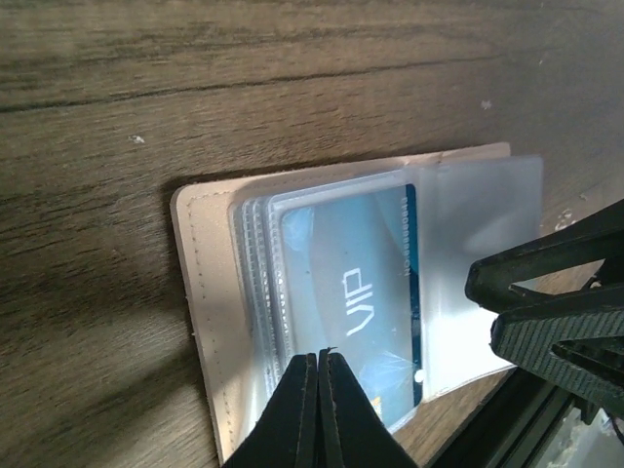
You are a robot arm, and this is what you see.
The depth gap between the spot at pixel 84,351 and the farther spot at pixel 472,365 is 81 millimeters.
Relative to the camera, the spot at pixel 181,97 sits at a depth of 89 millimeters.
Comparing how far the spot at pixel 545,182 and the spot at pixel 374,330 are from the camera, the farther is the spot at pixel 545,182.
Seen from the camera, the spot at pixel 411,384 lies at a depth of 142 millimeters.
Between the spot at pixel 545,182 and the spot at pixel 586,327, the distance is 152 millimeters.
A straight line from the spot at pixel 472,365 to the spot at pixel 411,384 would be 39 millimeters long.
